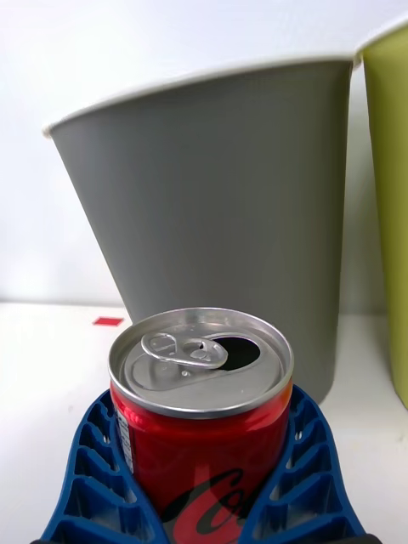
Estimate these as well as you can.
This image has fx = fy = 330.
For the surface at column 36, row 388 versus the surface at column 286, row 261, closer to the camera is the surface at column 286, row 261.
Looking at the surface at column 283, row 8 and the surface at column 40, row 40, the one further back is the surface at column 40, row 40.
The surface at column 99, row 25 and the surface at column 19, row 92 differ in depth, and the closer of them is the surface at column 99, row 25.
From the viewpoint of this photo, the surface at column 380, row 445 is 215 millimeters away.
